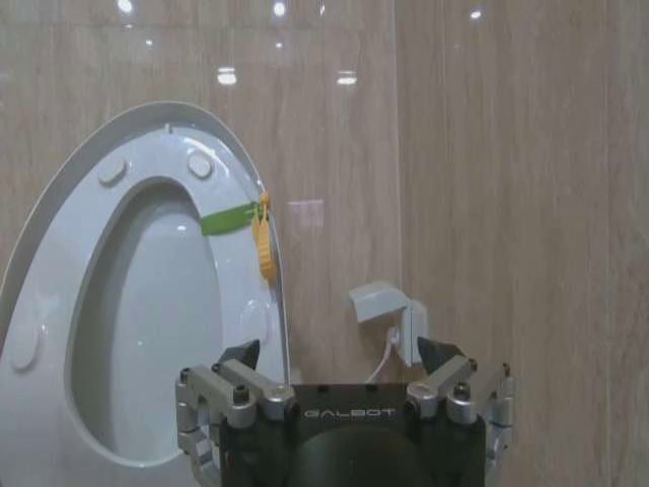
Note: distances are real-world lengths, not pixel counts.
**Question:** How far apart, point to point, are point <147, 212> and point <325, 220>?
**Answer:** 398mm

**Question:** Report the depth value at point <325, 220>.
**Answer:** 802mm

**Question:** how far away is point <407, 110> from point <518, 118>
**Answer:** 416mm

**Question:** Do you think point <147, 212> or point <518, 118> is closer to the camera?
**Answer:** Point <518, 118>

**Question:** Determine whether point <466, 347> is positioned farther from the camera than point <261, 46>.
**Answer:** No

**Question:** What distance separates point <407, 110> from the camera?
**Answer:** 816mm

